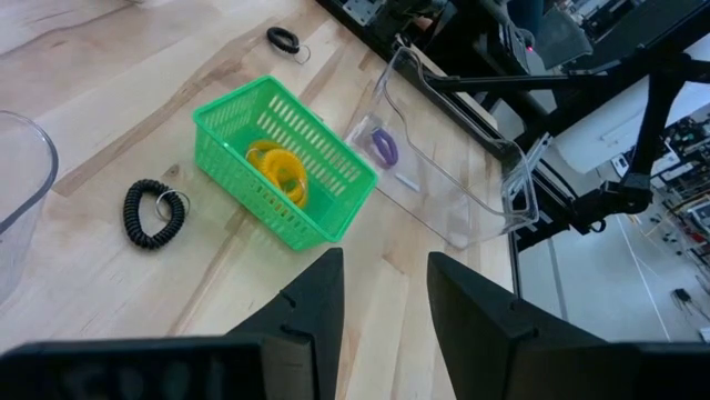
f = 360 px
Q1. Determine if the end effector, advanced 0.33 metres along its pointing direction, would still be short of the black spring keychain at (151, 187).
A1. no

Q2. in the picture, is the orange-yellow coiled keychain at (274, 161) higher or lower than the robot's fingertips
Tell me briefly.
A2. The orange-yellow coiled keychain at (274, 161) is higher in the picture.

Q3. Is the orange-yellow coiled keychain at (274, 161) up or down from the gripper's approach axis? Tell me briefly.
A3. Move the gripper down.

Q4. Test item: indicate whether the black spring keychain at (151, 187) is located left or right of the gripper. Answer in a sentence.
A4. To grasp the black spring keychain at (151, 187), the jaws have to slide left.

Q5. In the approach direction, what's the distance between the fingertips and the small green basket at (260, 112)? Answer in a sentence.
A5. The remaining forward travel before the fingers are even with the small green basket at (260, 112) is 29.5 centimetres.

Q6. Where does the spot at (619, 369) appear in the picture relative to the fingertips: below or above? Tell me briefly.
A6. In the picture, the spot at (619, 369) is below the fingertips.

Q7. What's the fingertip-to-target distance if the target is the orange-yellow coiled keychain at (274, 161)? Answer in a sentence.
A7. The straight-line distance between the gripper tips and the orange-yellow coiled keychain at (274, 161) is 26.6 centimetres.

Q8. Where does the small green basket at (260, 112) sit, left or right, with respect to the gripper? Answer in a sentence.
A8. The small green basket at (260, 112) lies to the gripper's left.

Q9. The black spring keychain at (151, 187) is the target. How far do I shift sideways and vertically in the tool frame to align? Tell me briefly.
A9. Go 17.6 centimetres left and 2.9 centimetres down.

